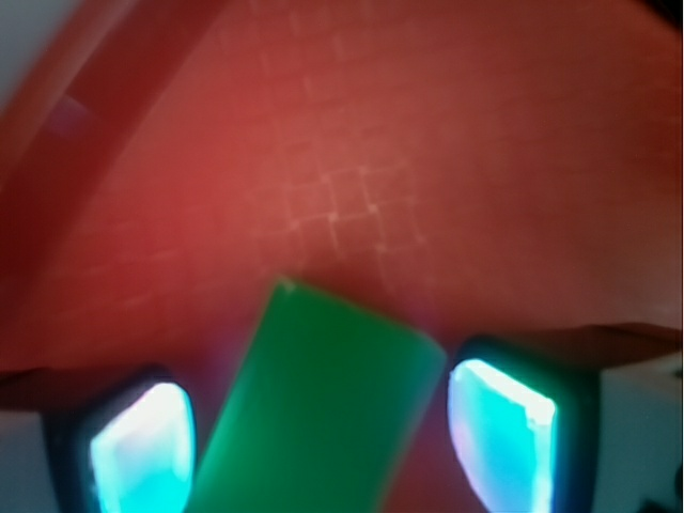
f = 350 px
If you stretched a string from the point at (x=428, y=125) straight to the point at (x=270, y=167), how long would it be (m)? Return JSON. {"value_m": 0.052}
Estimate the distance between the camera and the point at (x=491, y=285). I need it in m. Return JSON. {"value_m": 0.108}
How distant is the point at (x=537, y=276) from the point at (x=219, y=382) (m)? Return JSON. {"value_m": 0.102}
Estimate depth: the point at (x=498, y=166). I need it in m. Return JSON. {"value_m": 0.111}
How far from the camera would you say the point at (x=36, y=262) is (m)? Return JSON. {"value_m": 0.110}
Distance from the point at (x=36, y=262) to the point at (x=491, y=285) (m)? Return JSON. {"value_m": 0.147}
